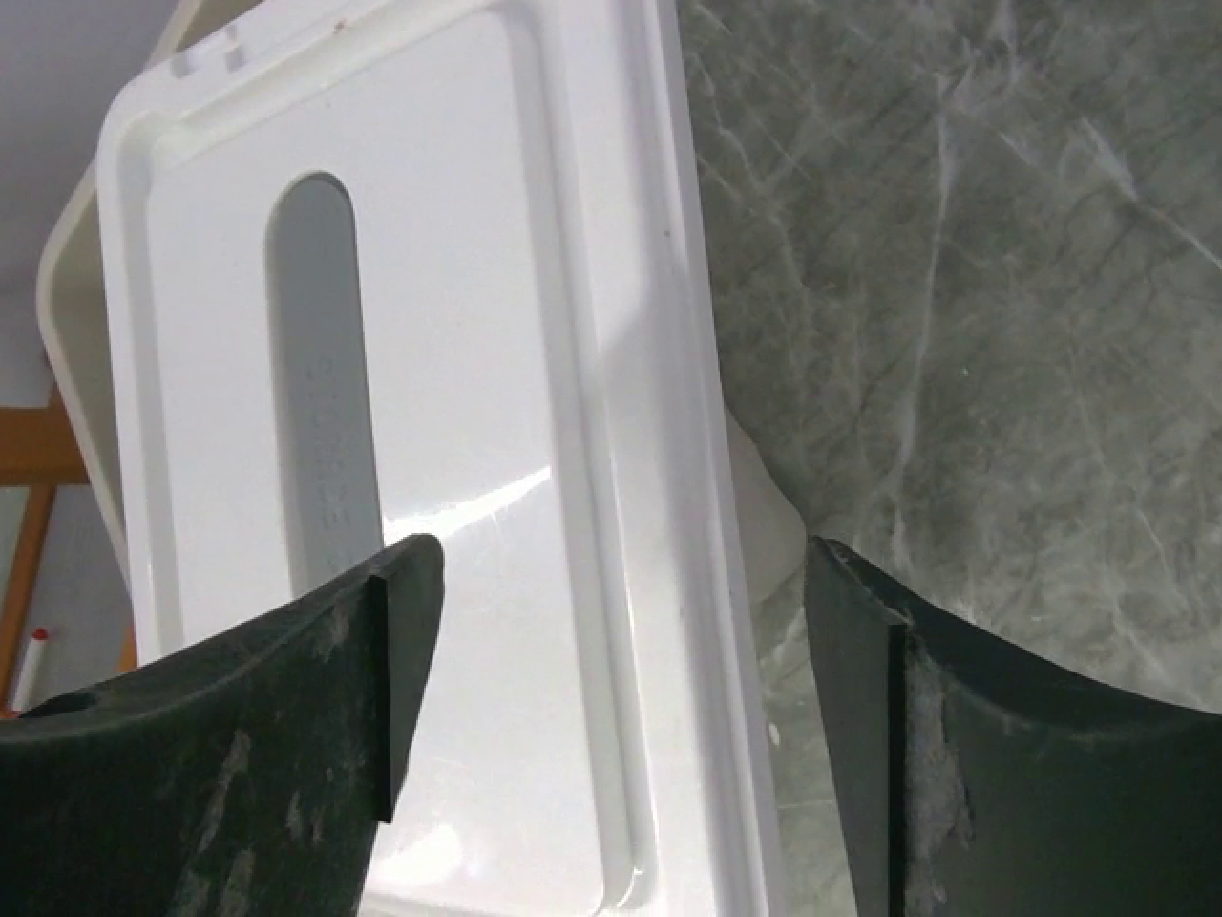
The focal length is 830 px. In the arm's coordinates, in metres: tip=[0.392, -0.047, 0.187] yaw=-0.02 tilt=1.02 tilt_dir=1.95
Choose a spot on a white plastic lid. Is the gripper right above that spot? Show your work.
White plastic lid: pixel (394, 172)
Spot straight below the gripper: (707, 547)
Error right in the picture ≈ -0.083 m
Error up in the picture ≈ 0.092 m
Picture right, in the arm's axes = (cos(yaw), sin(yaw)) = (cos(-0.02), sin(-0.02)) = (1.000, -0.020)
Picture up, in the arm's axes = (-sin(yaw), cos(yaw)) = (0.020, 1.000)
Move = error right × picture right + error up × picture up = -0.083 × (1.000, -0.020) + 0.092 × (0.020, 1.000) = (-0.081, 0.094) m
Goal = tip + move = (0.392, -0.047) + (-0.081, 0.094) = (0.311, 0.047) m
Distance to move = √((-0.081)² + 0.094²) = 0.124 m
Lined up (within 0.02 m)? 0.124 ≥ 0.02, so no
